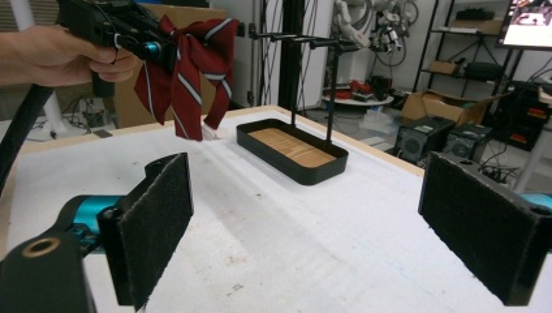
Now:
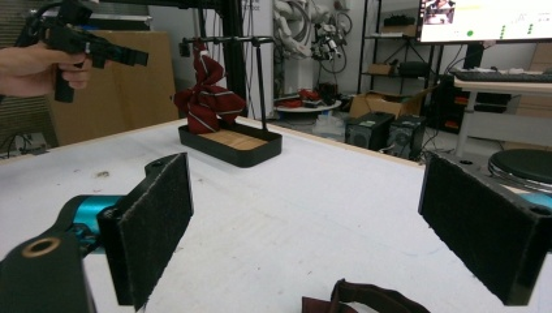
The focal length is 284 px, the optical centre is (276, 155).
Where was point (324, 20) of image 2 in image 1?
[388, 7]
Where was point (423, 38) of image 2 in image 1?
[507, 40]
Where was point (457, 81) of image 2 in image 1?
[544, 95]
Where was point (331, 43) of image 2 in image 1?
[392, 34]
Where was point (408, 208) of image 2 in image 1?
hidden
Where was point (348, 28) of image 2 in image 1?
[413, 18]
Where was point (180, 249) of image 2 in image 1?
[240, 287]
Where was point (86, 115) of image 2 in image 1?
hidden
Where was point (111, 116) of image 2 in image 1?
hidden
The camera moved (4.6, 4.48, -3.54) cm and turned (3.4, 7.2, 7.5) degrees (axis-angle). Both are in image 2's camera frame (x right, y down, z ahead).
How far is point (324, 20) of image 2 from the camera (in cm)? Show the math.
Same point in image 1: (388, 7)
Lens distortion: small
Corrected for the turn = (388, 7) rotated by (-3.4, -7.2, -7.5) degrees = (328, 22)
Disparity in x = 328 - 324 = 4 px, too small to triangulate
Depth by eye ~ 305.7 cm
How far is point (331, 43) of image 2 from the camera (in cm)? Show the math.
Same point in image 1: (392, 34)
Lens distortion: small
Corrected for the turn = (392, 34) rotated by (-3.4, -7.2, -7.5) degrees = (336, 47)
Disparity in x = 336 - 331 = 5 px, too small to triangulate
Depth by eye ~ 295.3 cm
